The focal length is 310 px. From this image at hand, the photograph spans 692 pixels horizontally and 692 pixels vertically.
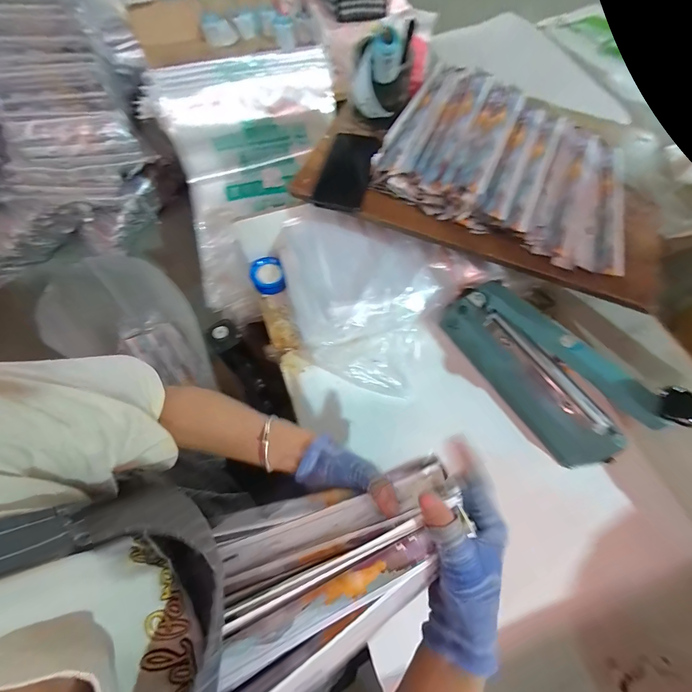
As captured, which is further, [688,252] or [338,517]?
[688,252]

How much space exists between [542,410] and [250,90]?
3.210 feet

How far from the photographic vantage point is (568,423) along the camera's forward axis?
462 millimetres

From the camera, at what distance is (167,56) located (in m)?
1.031

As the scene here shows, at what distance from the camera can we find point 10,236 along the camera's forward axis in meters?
1.054

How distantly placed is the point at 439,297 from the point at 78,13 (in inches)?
49.05

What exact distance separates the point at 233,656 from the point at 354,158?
2.144 feet

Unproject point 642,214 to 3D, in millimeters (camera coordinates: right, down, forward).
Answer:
(473, -210, 494)

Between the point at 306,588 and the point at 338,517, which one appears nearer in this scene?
the point at 306,588

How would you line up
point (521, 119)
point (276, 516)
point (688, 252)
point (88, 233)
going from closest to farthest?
1. point (276, 516)
2. point (521, 119)
3. point (88, 233)
4. point (688, 252)

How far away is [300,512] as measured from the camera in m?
0.298

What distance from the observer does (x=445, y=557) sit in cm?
23.1

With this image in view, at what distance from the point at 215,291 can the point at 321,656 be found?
71.4 centimetres

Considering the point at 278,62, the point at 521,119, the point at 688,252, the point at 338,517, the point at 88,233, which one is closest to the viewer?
the point at 338,517

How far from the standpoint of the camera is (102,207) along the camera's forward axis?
1.044 metres

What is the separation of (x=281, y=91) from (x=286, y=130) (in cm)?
8.7

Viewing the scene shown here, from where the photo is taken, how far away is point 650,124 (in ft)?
3.961

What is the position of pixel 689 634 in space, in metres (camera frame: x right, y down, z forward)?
(0.463, 0.388, 0.416)

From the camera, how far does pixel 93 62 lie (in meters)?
0.834

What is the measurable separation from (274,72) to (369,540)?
1046 millimetres

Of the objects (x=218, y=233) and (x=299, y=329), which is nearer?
(x=299, y=329)

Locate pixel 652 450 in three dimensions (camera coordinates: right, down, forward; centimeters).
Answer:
(46.7, 15.9, 47.1)

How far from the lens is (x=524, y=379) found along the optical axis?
0.490m
